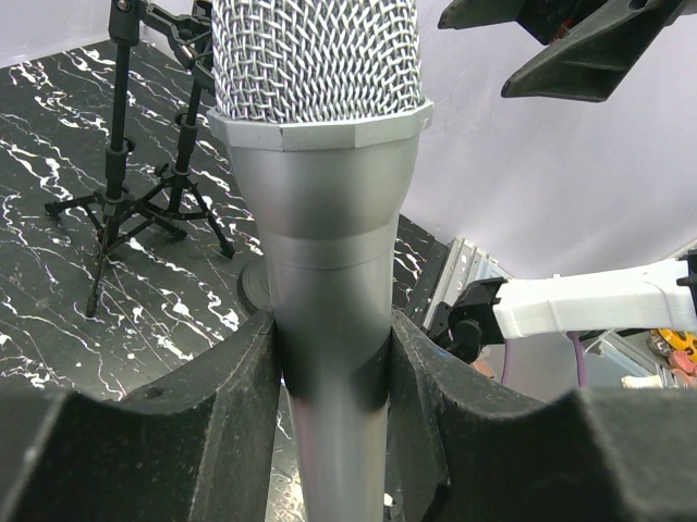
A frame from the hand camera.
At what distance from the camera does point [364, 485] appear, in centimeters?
That's 14.4 cm.
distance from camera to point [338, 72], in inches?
3.1 in or so.
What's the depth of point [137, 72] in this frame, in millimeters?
746 mm, roughly.
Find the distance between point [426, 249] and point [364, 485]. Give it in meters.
roughly 0.667 m
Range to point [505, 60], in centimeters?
The depth is 62.3 cm.
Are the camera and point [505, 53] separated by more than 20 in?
Yes
